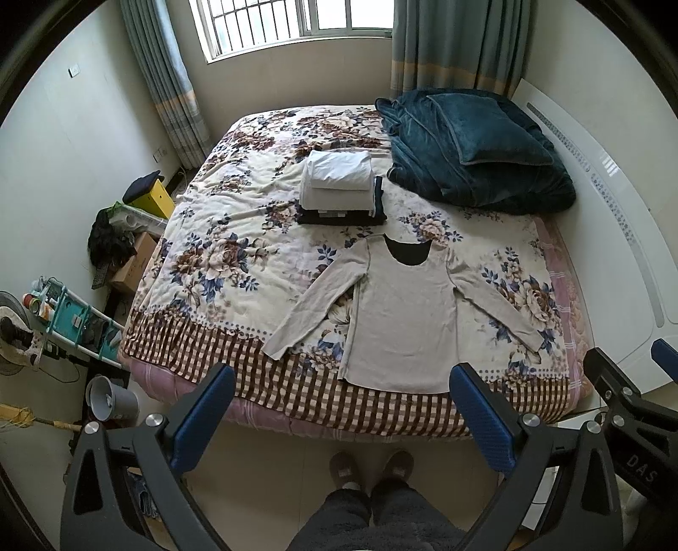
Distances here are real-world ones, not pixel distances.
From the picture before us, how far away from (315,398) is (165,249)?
0.820 m

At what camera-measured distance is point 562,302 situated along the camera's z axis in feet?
2.209

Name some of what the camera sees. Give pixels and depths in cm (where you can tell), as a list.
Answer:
- beige long-sleeved shirt (403,314): 69.5 cm
- floral bed cover (237,237): 85.4 cm
- shelf rack (72,318)
- white headboard (610,237)
- pillow (479,153): 69.5 cm
- bucket (110,399)

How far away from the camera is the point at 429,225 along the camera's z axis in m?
0.842

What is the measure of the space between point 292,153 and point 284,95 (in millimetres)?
764

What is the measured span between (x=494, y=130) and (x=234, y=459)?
1.662 meters

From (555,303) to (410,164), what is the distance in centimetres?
75.1

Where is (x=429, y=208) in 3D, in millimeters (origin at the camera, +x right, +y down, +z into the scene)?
(328, -285, 873)

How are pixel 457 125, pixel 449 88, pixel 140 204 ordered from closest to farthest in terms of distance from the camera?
pixel 457 125 < pixel 449 88 < pixel 140 204

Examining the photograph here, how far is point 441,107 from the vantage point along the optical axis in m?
0.884

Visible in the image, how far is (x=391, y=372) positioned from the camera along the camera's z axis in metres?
0.619

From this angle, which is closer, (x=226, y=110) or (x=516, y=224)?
(x=516, y=224)

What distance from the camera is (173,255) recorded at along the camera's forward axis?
85.4cm

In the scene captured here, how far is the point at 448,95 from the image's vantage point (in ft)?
2.955

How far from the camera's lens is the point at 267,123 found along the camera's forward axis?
1.232 metres

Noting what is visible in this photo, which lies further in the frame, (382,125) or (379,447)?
(382,125)

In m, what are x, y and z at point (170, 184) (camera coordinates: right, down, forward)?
(-1.394, -0.848, 1.691)

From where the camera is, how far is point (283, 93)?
4.430ft
